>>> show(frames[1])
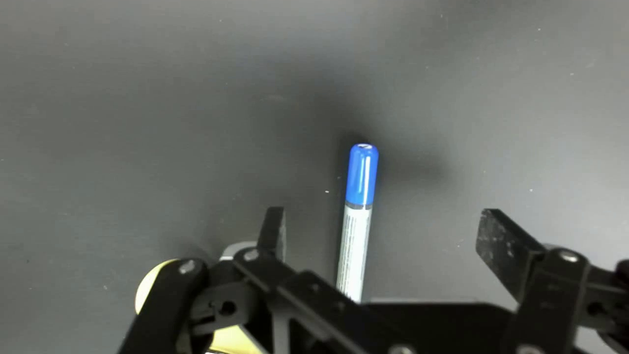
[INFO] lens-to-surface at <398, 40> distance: 8.2 in
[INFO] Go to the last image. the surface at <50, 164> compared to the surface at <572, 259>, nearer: the surface at <572, 259>
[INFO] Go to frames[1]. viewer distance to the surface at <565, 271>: 4.2 in
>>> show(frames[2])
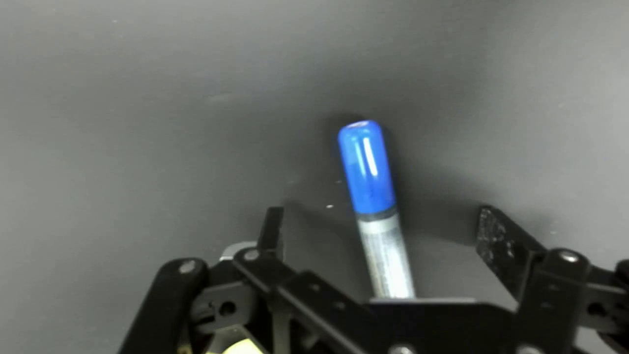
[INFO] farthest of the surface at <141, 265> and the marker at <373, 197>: the surface at <141, 265>
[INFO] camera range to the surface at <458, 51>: 5.5 in
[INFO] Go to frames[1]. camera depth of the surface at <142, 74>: 9.0 in
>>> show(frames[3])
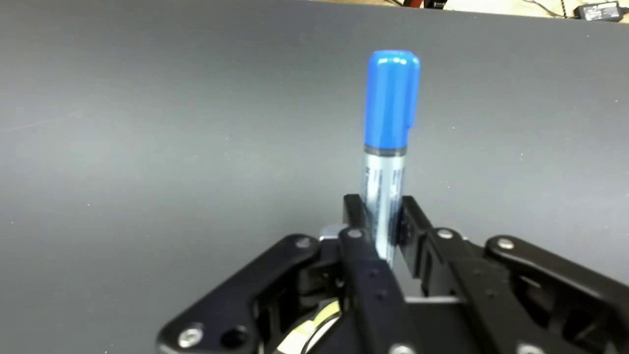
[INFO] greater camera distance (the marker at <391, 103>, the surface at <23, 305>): the surface at <23, 305>
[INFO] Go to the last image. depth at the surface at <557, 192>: 13.1 in
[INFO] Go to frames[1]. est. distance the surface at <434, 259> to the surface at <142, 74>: 9.2 in
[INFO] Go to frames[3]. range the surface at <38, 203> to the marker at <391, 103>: 13.8 in
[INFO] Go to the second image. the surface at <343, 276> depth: 7.3 in
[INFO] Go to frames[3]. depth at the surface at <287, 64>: 14.1 in
